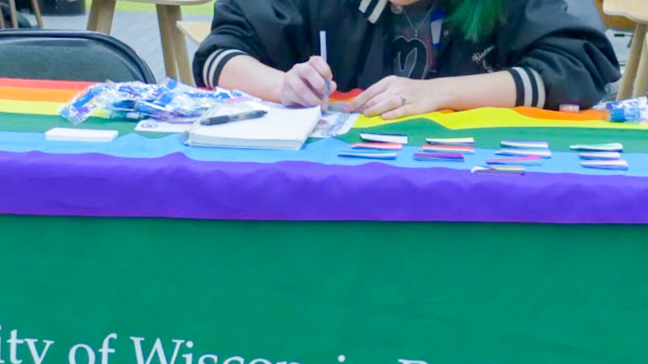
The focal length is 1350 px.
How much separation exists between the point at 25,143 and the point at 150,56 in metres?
5.37

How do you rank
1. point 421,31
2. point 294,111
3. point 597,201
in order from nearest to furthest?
point 597,201
point 294,111
point 421,31

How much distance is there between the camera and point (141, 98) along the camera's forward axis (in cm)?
168

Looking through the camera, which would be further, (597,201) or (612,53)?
(612,53)

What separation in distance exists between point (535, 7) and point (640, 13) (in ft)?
9.03

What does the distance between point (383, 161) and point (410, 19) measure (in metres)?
0.63

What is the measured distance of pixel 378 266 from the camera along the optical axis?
54.4 inches

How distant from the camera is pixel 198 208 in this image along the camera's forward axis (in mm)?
1373

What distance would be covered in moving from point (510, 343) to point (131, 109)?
0.56m

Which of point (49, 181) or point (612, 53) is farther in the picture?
point (612, 53)

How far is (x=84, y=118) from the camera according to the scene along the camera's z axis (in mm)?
1629

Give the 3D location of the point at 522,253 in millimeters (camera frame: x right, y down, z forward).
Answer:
(202, 72, 1368)

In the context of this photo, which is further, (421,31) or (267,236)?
(421,31)

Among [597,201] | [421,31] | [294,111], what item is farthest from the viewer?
[421,31]

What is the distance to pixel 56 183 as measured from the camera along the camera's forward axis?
1378 mm

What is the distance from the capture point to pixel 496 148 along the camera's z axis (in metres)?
1.53

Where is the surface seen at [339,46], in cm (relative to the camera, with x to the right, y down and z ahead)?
(2, -21, 206)

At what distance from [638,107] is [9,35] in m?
1.04

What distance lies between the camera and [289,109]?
172 cm

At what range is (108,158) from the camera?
1.41 meters

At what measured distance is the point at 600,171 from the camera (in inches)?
55.7

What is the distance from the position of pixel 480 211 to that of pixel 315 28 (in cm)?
77

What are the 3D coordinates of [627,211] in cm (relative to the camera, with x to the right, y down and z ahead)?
(30, 3, 134)
